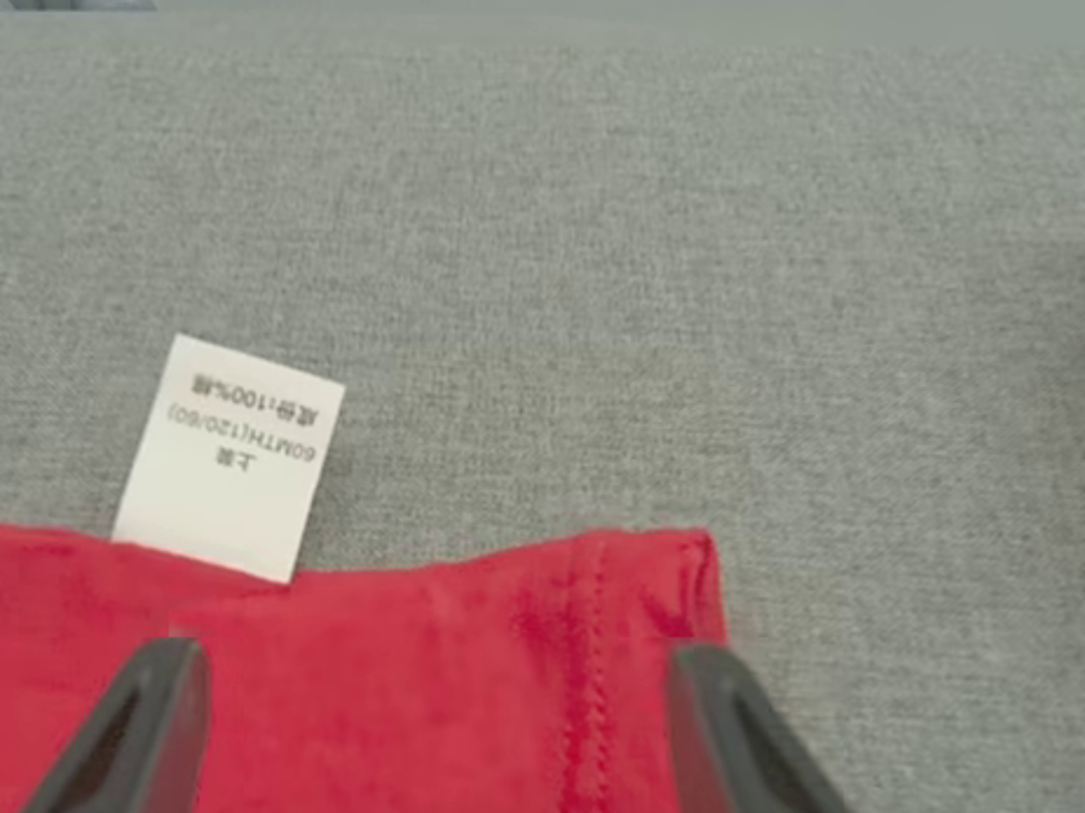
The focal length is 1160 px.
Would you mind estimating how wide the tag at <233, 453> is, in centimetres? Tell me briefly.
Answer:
To fit around the tag at <233, 453>, the fingers should spread 2.6 cm.
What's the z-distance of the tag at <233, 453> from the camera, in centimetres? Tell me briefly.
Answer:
The camera is separated from the tag at <233, 453> by 16.5 cm.
